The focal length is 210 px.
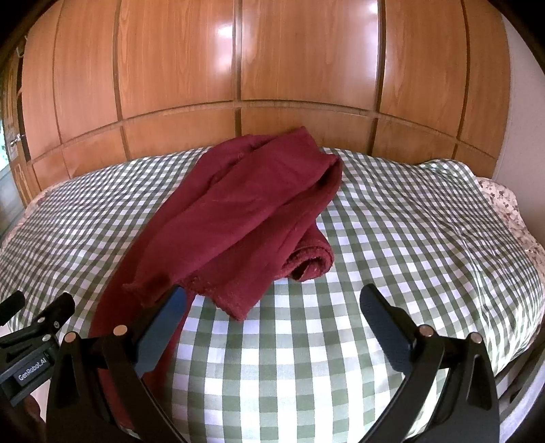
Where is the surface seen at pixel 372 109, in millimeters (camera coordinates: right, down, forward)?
(286, -330, 463)

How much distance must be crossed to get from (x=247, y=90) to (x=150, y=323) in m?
0.537

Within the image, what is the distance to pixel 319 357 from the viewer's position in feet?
0.486

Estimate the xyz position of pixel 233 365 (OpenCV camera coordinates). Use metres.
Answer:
(-0.030, 0.114, 0.144)

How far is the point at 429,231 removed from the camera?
0.275 m

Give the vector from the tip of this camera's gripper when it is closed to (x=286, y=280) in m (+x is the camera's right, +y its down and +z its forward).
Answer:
(0.015, 0.019, 0.083)

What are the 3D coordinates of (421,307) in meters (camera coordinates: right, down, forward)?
(0.166, 0.088, 0.172)

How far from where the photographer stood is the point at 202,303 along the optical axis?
0.622ft

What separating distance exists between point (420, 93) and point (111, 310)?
82.2cm

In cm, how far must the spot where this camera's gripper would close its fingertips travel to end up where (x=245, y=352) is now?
7.6

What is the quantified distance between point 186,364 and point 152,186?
14.43 inches

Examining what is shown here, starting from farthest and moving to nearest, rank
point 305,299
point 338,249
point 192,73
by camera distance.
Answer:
point 192,73 > point 338,249 > point 305,299

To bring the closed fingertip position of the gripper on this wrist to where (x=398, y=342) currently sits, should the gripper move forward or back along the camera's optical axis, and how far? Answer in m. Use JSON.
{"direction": "back", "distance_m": 0.066}

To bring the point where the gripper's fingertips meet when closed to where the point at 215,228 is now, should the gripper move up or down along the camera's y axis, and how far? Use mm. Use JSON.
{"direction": "up", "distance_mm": 35}

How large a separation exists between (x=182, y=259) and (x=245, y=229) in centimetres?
7.2

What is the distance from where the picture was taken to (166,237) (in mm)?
209

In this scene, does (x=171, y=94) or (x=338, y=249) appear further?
(x=171, y=94)

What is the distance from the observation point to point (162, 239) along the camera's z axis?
0.207 meters

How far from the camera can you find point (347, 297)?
7.65 inches

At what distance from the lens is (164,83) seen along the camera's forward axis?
1.322 feet

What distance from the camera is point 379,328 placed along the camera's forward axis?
3.17 inches

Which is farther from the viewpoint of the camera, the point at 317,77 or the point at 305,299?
the point at 317,77

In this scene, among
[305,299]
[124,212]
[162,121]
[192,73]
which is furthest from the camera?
[162,121]

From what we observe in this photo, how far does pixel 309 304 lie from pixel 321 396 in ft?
0.296

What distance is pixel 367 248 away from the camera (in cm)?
24.6

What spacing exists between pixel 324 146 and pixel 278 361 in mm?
541
